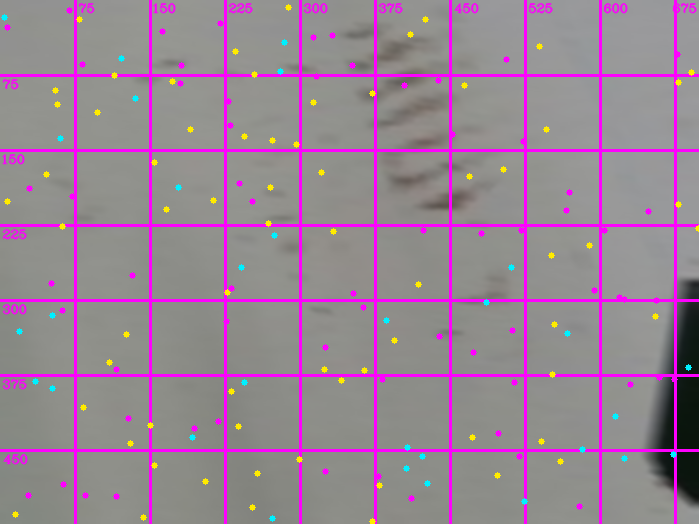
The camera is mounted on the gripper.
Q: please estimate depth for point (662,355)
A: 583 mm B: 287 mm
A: B
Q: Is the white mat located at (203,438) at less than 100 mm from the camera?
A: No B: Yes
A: A
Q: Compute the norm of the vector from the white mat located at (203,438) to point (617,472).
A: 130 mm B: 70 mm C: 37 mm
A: A
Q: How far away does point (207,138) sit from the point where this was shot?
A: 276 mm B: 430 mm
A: A
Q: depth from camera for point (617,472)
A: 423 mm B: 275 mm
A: B
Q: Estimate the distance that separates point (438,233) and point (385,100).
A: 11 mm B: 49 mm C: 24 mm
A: B
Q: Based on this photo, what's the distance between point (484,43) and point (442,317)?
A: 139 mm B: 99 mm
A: B
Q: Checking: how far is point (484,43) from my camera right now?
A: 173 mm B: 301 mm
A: B
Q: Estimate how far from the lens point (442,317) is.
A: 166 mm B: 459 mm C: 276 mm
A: C
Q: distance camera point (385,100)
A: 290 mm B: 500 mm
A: A
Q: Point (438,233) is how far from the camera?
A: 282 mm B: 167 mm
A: A
